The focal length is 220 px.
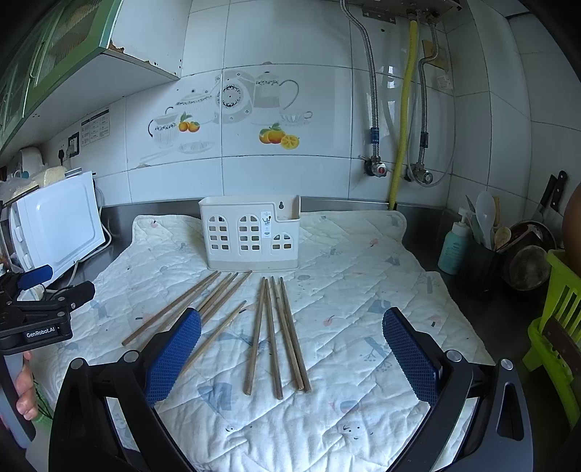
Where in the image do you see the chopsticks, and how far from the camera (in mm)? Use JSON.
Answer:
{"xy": [270, 334], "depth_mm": 290}

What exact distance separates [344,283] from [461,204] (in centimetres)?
43.1

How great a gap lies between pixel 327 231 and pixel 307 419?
0.449m

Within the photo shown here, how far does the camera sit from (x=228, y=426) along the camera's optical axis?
0.167 metres

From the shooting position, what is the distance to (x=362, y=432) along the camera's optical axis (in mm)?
158

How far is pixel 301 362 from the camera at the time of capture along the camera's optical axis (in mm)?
247

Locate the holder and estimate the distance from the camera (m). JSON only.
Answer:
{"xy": [250, 235], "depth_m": 0.418}

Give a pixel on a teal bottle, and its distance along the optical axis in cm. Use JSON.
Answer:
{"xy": [451, 251], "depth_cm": 42.7}

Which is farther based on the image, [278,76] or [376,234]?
[376,234]

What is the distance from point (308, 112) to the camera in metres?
0.478

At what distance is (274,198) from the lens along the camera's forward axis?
45.5 cm

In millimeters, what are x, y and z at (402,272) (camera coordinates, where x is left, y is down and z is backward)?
(-242, 55, -438)

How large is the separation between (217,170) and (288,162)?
188 millimetres

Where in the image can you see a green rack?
(559, 319)

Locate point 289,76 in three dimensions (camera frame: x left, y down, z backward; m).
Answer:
(0.002, -0.424, -0.436)

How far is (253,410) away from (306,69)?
0.664m

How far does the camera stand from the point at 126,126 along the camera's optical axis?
0.472 metres

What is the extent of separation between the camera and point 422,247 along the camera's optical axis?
0.579 metres

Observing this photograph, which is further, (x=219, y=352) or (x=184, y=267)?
(x=184, y=267)

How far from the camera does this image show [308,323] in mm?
318

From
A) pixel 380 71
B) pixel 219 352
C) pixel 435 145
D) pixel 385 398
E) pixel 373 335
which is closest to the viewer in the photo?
pixel 385 398
